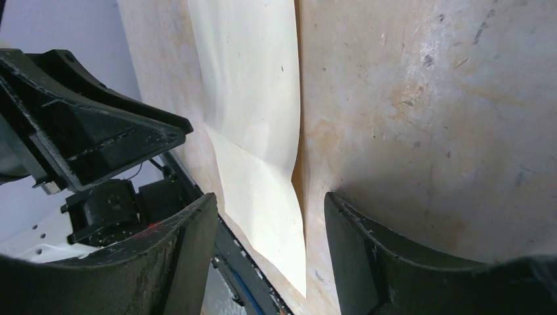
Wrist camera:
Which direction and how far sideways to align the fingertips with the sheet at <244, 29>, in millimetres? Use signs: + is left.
16
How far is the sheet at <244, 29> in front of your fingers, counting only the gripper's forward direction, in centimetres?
9.1
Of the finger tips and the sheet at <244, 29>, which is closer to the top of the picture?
the sheet at <244, 29>
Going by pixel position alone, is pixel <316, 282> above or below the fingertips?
below
